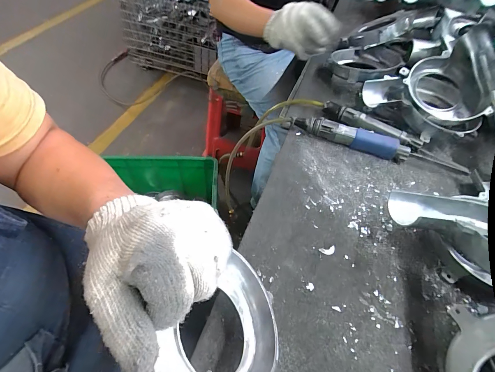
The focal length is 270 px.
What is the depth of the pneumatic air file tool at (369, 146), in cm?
46.1
